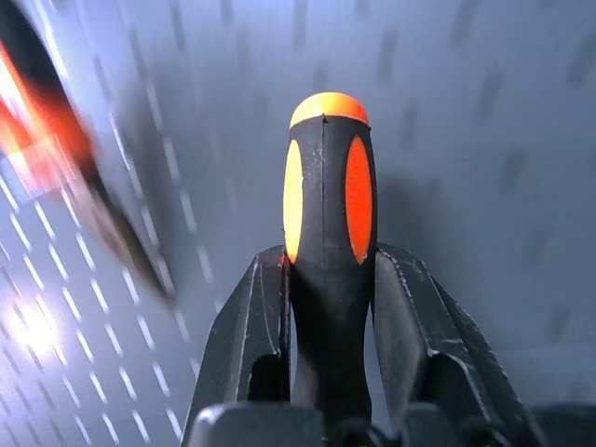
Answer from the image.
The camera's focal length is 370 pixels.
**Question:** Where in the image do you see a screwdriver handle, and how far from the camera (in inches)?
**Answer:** (326, 223), 3.3 inches

